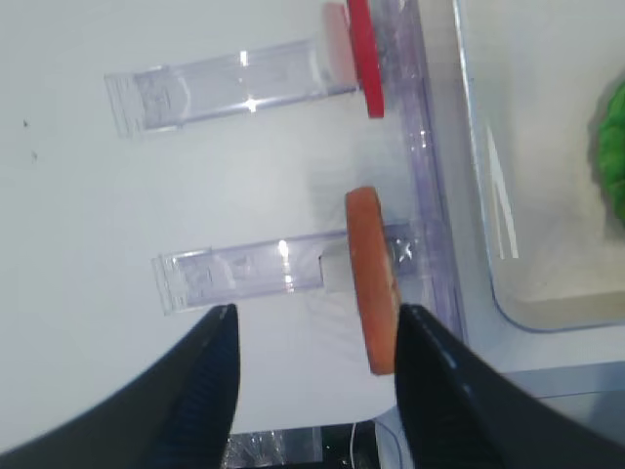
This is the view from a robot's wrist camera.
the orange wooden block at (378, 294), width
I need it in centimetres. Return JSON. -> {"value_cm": 1.7}
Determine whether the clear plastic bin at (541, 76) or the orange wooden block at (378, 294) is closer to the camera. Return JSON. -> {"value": "orange wooden block"}
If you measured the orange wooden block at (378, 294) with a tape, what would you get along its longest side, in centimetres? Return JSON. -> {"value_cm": 8.5}
